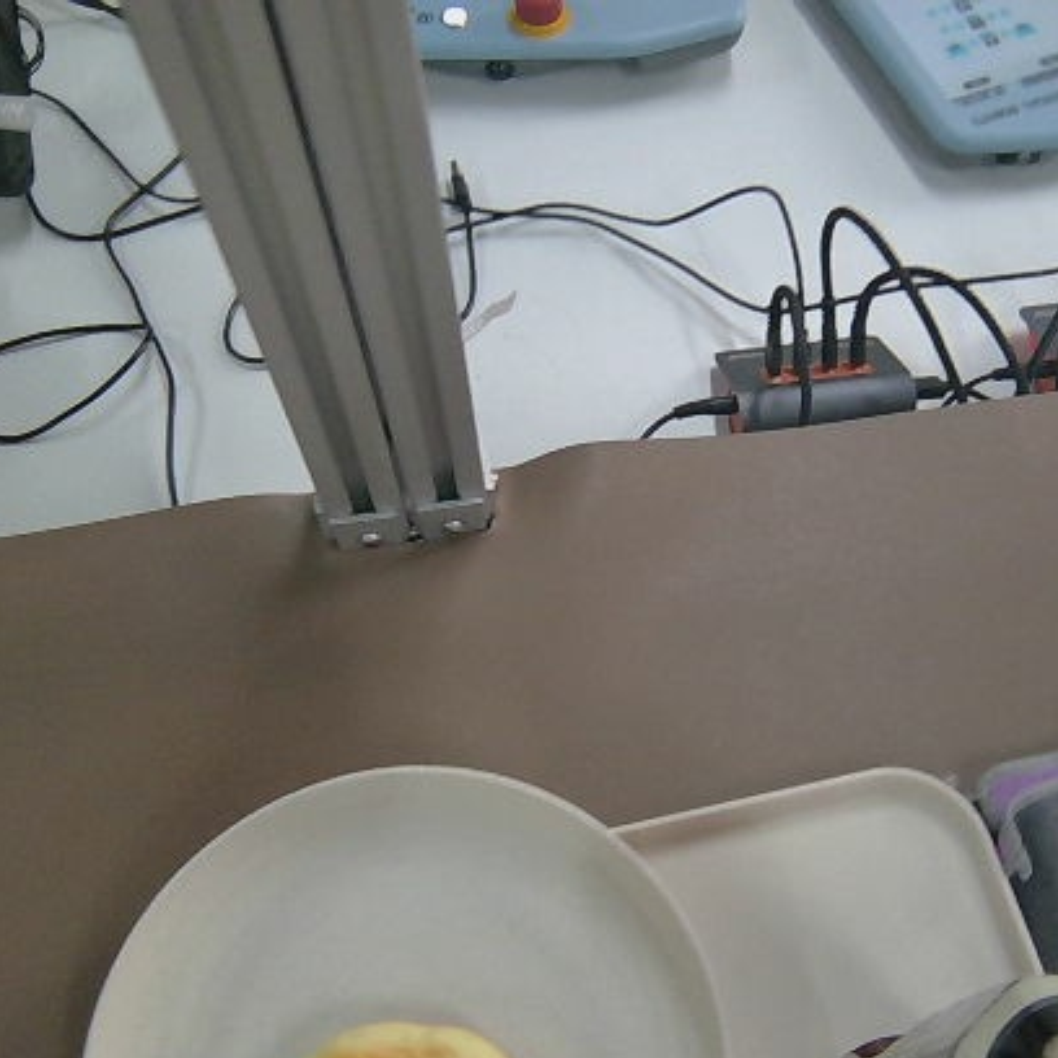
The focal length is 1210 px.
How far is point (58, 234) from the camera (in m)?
0.677
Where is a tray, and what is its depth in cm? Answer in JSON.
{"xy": [846, 906], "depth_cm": 42.0}
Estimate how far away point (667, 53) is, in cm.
77.2
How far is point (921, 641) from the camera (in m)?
0.478
